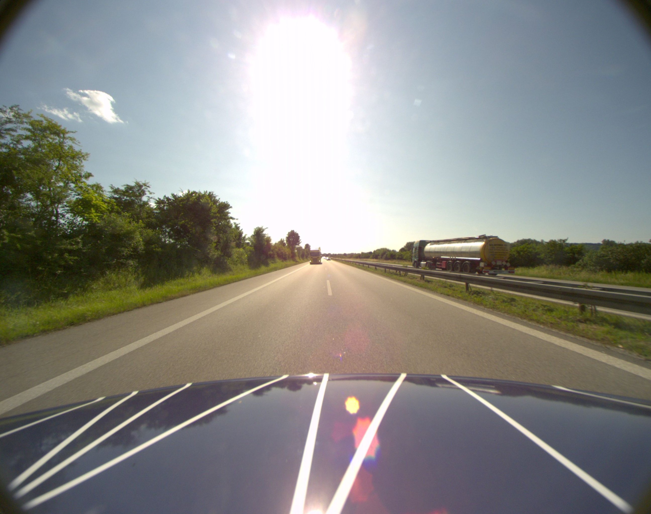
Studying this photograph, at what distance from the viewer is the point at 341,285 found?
502 inches

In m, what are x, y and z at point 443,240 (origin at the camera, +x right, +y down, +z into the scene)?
(12.31, -2.04, 24.09)

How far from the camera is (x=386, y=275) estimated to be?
57.4ft

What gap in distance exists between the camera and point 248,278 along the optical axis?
1879cm

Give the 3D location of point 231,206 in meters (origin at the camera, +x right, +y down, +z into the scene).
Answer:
(-11.58, -6.43, 27.81)

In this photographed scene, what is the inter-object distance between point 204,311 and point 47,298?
239 inches

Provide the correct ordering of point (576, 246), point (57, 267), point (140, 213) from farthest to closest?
point (576, 246) > point (140, 213) > point (57, 267)

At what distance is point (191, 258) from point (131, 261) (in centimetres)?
606

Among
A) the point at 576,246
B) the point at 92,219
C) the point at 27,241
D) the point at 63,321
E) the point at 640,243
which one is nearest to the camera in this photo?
the point at 63,321

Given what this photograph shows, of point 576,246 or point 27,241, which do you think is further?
point 576,246

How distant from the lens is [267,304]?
819 cm

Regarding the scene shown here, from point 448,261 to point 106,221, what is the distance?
1085 inches

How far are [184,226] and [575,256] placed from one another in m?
42.8

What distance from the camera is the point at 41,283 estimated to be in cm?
852

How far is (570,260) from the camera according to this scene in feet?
85.7

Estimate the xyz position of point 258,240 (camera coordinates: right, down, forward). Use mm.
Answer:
(-11054, -3112, 37219)

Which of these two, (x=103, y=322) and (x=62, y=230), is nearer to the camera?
(x=103, y=322)

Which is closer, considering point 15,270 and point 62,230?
point 15,270

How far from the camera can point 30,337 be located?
5.00m

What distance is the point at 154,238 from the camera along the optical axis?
50.4 ft

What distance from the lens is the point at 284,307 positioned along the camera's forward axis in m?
7.61

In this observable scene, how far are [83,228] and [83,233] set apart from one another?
0.77ft

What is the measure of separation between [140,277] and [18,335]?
7723mm
